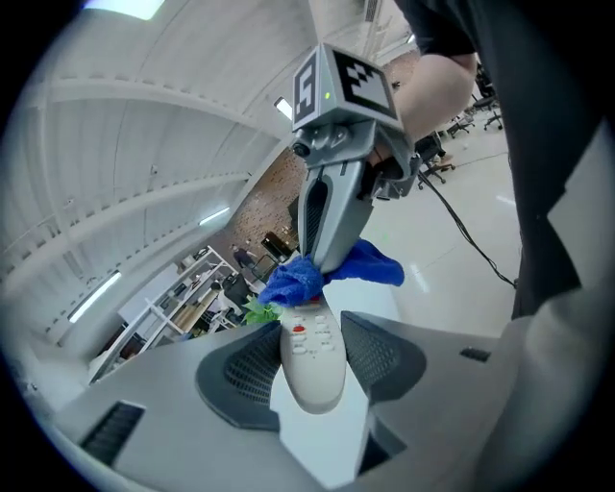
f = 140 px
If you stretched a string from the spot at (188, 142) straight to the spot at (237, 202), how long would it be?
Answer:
From the spot at (188, 142) to the spot at (237, 202) it is 3.07 m.
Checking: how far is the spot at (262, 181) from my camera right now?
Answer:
The range from the camera to the spot at (262, 181) is 4.17 m.
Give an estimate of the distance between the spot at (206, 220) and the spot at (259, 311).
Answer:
The spot at (206, 220) and the spot at (259, 311) are 3.76 m apart.
